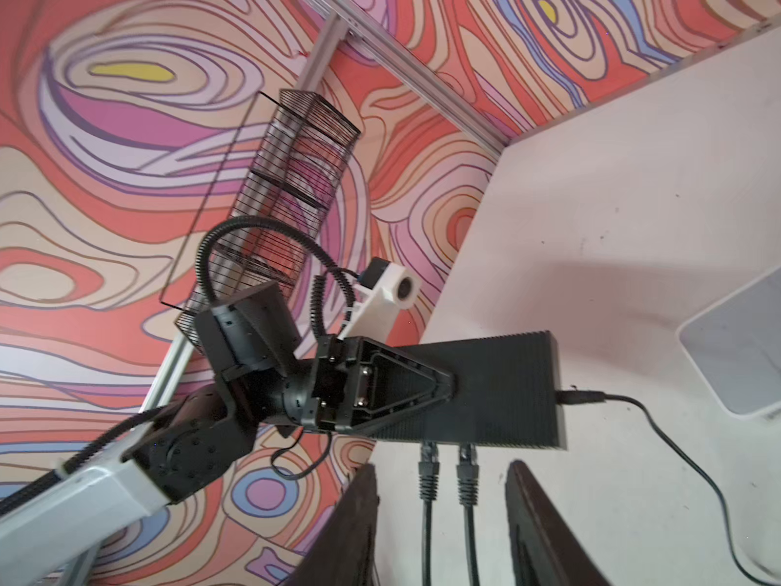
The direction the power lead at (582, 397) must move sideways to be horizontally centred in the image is left.
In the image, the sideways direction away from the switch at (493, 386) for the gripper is left.
